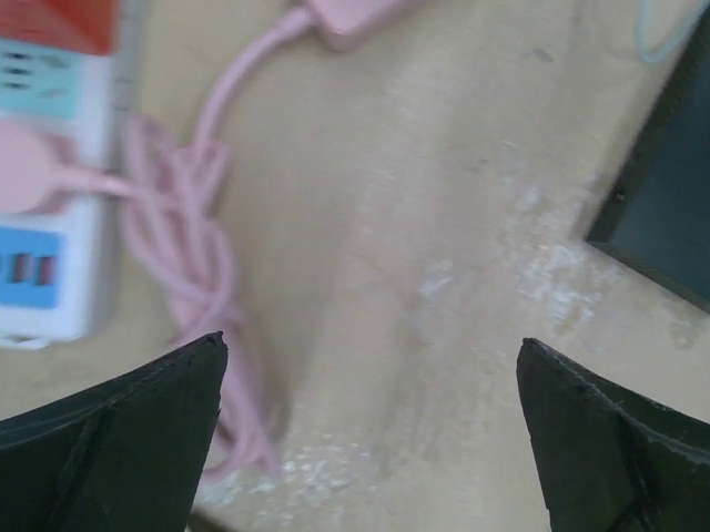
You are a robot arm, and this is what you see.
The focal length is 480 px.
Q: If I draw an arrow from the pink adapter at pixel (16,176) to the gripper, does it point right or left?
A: Right.
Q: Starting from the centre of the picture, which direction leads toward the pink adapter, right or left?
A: Left.
